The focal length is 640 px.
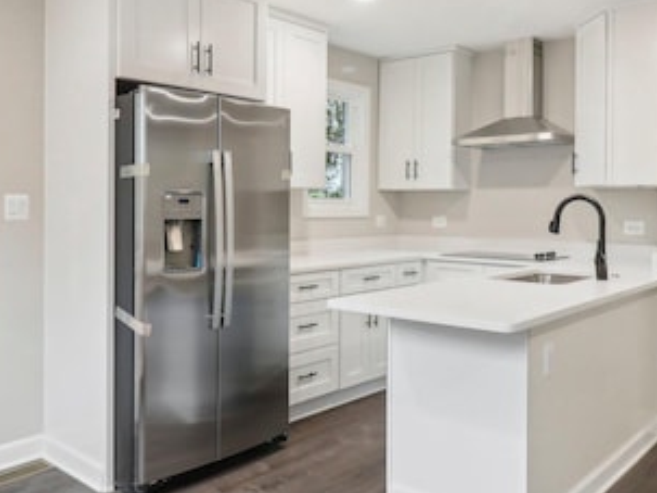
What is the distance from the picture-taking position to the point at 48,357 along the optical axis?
3224 mm

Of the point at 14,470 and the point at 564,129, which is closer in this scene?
the point at 14,470

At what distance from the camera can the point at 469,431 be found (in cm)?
249

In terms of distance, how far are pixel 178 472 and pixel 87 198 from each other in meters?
1.32

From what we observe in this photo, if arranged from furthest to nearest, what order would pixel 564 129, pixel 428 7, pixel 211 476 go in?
pixel 564 129 → pixel 428 7 → pixel 211 476

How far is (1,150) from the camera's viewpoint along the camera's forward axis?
304 cm

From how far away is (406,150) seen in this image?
5142mm

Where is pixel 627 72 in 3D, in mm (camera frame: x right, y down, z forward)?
(1751, -1020, 3686)

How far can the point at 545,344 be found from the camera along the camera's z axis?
2427 millimetres

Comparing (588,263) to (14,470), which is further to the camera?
(588,263)

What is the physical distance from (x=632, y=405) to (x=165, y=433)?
229 centimetres

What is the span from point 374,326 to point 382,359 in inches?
10.9

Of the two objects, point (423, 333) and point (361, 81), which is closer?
point (423, 333)

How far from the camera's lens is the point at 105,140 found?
2815 millimetres

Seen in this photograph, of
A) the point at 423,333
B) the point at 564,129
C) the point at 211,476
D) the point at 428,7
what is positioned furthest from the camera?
the point at 564,129

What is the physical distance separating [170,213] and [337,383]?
5.74 ft

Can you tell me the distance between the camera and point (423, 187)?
507 cm

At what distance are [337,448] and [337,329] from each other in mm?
819

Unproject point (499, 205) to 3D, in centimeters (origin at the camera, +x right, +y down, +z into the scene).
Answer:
(134, -33, 499)

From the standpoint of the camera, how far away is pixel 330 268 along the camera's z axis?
3.94m

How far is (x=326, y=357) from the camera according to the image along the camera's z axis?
13.1 ft

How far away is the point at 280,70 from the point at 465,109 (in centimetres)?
173

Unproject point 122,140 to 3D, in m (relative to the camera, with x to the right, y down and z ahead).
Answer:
(-0.92, -0.48, 2.82)
